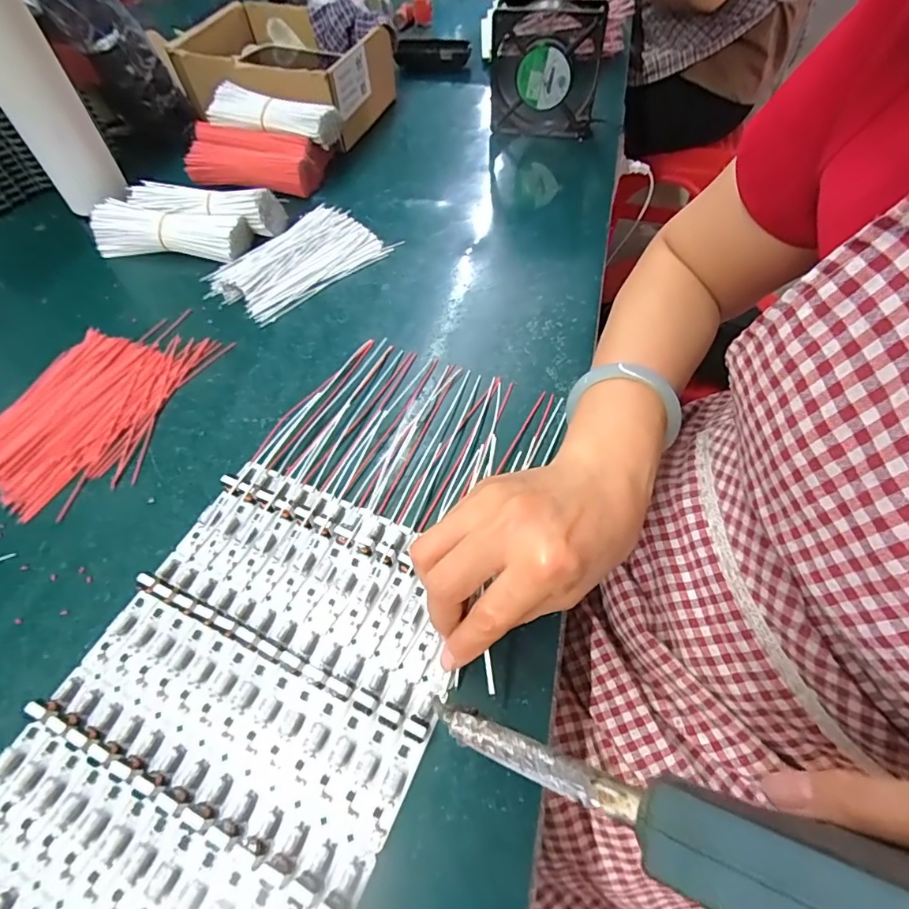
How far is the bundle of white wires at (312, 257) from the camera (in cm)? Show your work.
Endpoints: (208, 296), (397, 245)
Physical span: about 19.0 cm
Span in the image = sqrt((397 - 208)^2 + (296 - 245)^2) = 196 px
Focal length: about 490 px
Depth = focal length * physical span / span in the image = 490 * 19.0 / 196 = 47.5 cm
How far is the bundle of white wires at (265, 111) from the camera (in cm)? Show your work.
Endpoints: (211, 100), (341, 129)
Physical span: about 15.3 cm
Span in the image = sqrt((341 - 211)^2 + (129 - 100)^2) = 133 px
Depth = focal length * physical span / span in the image = 490 * 15.3 / 133 = 56.4 cm
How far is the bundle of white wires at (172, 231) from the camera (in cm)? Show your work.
Endpoints: (90, 228), (253, 235)
Physical span: about 16.6 cm
Span in the image = sqrt((253 - 90)^2 + (235 - 228)^2) = 163 px
Depth = focal length * physical span / span in the image = 490 * 16.6 / 163 = 49.9 cm
